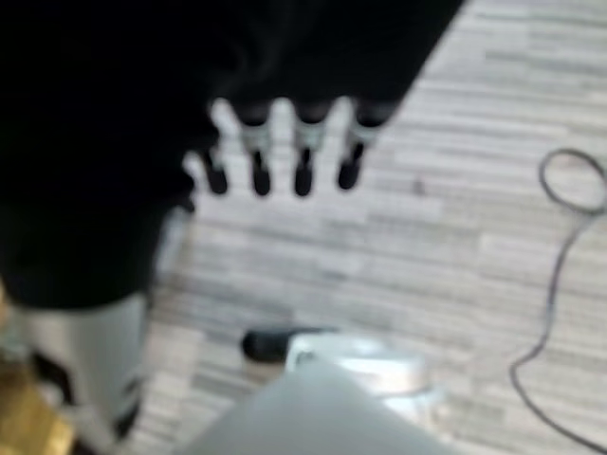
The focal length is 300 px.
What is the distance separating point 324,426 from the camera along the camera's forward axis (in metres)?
0.15

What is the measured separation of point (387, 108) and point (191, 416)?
1.962 ft

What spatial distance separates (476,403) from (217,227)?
573 mm

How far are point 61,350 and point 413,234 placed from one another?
591 millimetres

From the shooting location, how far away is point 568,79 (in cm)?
64.6

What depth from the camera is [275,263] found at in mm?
611

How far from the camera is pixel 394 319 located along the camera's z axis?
54.7cm

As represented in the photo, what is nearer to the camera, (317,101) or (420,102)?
(317,101)

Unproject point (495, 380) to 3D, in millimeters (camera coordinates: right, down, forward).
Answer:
(343, 231, 498)

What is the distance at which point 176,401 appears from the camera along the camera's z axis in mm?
546

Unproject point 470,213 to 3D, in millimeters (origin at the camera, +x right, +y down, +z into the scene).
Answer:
(354, -55, 584)

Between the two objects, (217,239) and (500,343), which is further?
(217,239)

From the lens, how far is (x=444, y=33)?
0.268 feet

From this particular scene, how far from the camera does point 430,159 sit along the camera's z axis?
62.9 centimetres

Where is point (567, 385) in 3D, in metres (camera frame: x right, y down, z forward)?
(0.453, 0.234, 0.481)

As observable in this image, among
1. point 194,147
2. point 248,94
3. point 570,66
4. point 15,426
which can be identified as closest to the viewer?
point 194,147

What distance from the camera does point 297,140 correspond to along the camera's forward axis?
147mm

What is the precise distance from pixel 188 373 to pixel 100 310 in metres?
0.55

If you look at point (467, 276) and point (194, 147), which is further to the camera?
point (467, 276)

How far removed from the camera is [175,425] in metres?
0.53

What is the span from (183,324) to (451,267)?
52.6cm

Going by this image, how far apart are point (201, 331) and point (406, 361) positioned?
0.44 m

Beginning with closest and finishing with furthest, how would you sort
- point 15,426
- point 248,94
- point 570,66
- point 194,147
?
point 194,147 < point 248,94 < point 15,426 < point 570,66
